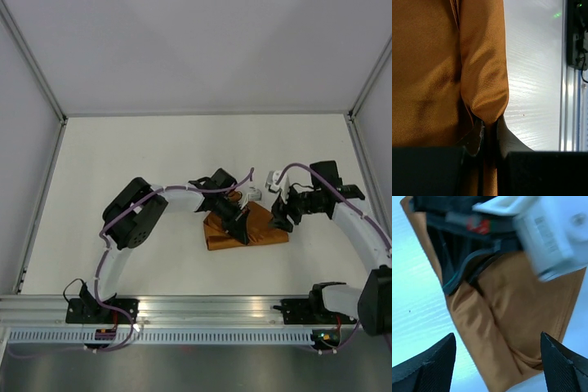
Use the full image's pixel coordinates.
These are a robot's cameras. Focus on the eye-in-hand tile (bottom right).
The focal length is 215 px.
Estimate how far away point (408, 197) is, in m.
0.265
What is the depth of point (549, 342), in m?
0.129
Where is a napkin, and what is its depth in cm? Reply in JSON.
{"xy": [518, 321], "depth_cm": 25.9}
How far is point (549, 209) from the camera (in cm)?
10.5
